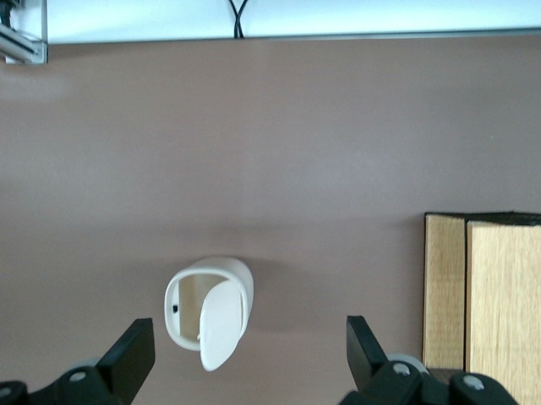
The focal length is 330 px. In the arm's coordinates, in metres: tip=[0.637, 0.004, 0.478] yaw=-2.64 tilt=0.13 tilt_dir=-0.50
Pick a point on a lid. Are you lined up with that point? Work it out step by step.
Lid: pixel (218, 331)
Spot straight below the gripper: (288, 225)
Error right in the picture: about -0.093 m
Error up in the picture: about -0.129 m
Picture right, in the arm's axes = (cos(yaw), sin(yaw)) = (cos(-2.64), sin(-2.64)) = (-0.877, -0.481)
Picture up, in the arm's axes = (-sin(yaw), cos(yaw)) = (0.481, -0.877)
Move = error right * picture right + error up * picture up = -0.093 * (-0.877, -0.481) + (-0.129) * (0.481, -0.877) = (0.020, 0.158) m
Target = tip + move = (0.637, 0.004) + (0.020, 0.158) = (0.657, 0.162) m
Distance to move = sqrt(0.020^2 + 0.158^2) = 0.159 m
Lined up (within 0.02 m)? 0.159 >= 0.02, so no
